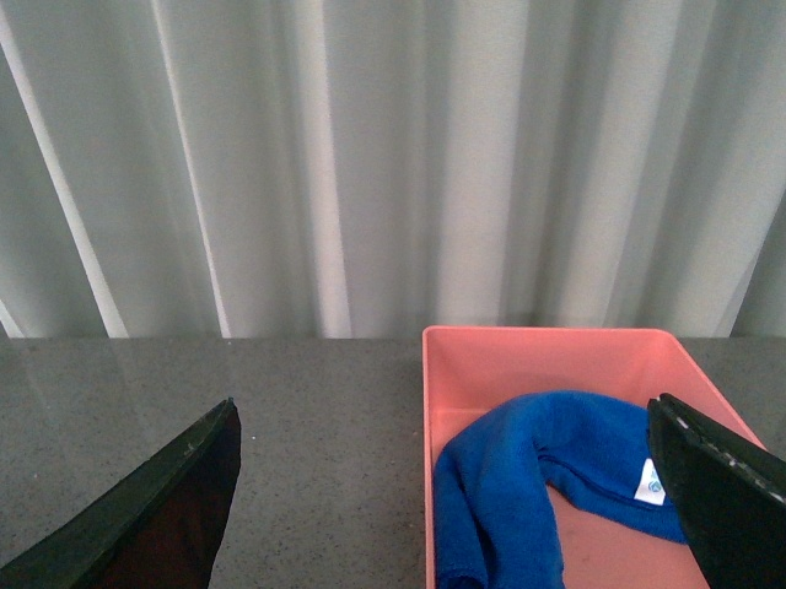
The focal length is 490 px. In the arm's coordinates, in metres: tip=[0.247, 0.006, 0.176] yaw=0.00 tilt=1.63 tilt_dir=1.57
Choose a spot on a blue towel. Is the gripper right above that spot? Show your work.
Blue towel: at (529, 477)
Where the gripper would land: below the image
Offset right in the image ≈ 0.089 m
Offset up in the image ≈ 0.183 m
Image right, in the arm's axes = (cos(yaw), sin(yaw)) = (cos(0.00), sin(0.00)) = (1.000, 0.000)
Image up, in the arm's axes = (-sin(yaw), cos(yaw)) = (0.000, 1.000)
Move = offset right × image right + offset up × image up = 0.089 × (1.000, 0.000) + 0.183 × (0.000, 1.000) = (0.089, 0.183) m
Target = tip + move = (0.247, 0.006) + (0.089, 0.183) = (0.336, 0.189) m
Length of the move = √(0.089² + 0.183²) = 0.203 m
Lined up (within 0.02 m)? 0.203 ≥ 0.02, so no
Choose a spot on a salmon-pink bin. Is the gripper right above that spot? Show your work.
Salmon-pink bin: at (539, 350)
Where the gripper would land: below the image
Offset right in the image ≈ 0.137 m
Offset up in the image ≈ 0.346 m
Image right, in the arm's axes = (cos(yaw), sin(yaw)) = (cos(0.00), sin(0.00)) = (1.000, 0.000)
Image up, in the arm's axes = (-sin(yaw), cos(yaw)) = (0.000, 1.000)
Move = offset right × image right + offset up × image up = 0.137 × (1.000, 0.000) + 0.346 × (0.000, 1.000) = (0.137, 0.346) m
Target = tip + move = (0.247, 0.006) + (0.137, 0.346) = (0.384, 0.352) m
Length of the move = √(0.137² + 0.346²) = 0.372 m
Lined up (within 0.02 m)? 0.372 ≥ 0.02, so no
